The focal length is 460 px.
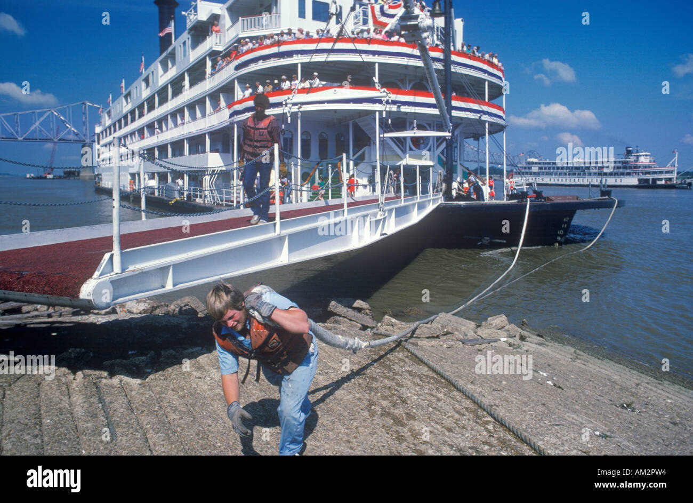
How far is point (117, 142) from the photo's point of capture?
13.6ft

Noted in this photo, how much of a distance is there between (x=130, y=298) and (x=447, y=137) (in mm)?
17007

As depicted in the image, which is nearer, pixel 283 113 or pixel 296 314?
pixel 296 314

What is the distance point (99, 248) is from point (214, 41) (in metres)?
24.5

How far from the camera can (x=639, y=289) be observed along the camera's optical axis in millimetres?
12766

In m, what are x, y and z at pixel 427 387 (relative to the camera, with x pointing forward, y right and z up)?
(5.15, 0.90, -1.51)

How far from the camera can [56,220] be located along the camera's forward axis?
83.7 ft

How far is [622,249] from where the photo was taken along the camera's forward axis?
19344mm

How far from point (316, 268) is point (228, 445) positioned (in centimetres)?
1064

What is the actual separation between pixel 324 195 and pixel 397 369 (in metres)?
13.6

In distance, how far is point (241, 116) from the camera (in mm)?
19969

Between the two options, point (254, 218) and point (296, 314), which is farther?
point (254, 218)

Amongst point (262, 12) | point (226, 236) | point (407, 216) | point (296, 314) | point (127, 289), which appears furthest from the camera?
point (262, 12)

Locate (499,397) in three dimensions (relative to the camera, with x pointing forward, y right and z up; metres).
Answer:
(5.05, 1.66, -1.59)

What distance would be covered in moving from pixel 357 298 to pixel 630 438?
22.3 feet

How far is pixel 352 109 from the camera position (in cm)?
1789

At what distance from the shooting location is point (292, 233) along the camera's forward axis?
6961 mm

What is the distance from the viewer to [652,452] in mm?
4332

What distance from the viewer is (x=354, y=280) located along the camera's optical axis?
41.8 ft

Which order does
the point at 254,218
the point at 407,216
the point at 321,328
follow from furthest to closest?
the point at 407,216
the point at 254,218
the point at 321,328

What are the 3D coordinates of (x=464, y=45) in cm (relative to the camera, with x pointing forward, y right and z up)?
(2261, 573, 1006)

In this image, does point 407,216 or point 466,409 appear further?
point 407,216

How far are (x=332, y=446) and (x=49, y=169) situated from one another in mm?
4176
